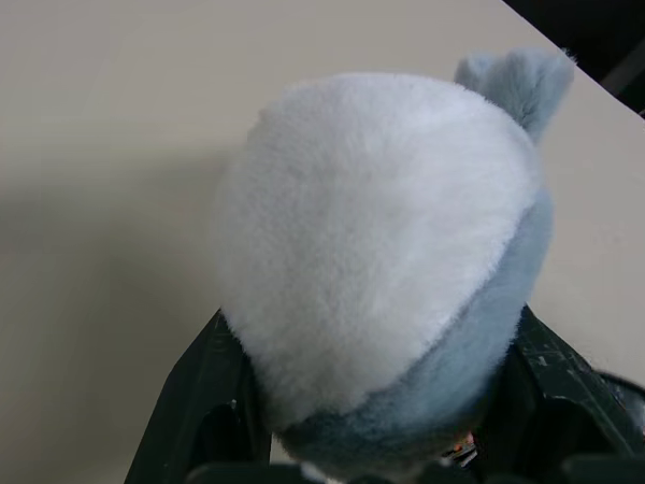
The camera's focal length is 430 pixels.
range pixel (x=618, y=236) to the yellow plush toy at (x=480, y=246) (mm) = no yellow plush toy visible
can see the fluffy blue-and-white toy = Y
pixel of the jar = jar not found
